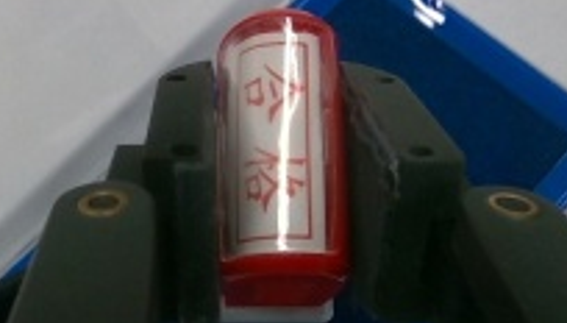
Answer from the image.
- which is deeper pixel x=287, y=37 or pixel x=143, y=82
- Pixel x=143, y=82
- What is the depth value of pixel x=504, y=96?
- ~15.1 cm
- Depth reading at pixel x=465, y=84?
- ~15.2 cm
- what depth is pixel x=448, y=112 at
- ~15.0 cm
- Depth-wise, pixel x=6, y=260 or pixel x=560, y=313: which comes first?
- Pixel x=560, y=313
